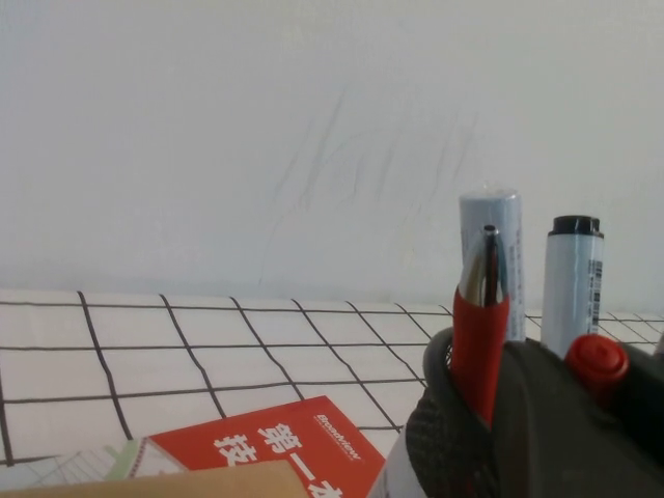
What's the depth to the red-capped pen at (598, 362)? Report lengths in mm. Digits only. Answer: 106
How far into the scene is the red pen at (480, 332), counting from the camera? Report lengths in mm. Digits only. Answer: 136
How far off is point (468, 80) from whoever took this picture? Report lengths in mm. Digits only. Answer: 430
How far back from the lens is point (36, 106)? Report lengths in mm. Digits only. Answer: 312
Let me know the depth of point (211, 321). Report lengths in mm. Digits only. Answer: 379
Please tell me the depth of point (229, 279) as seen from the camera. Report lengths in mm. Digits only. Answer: 414
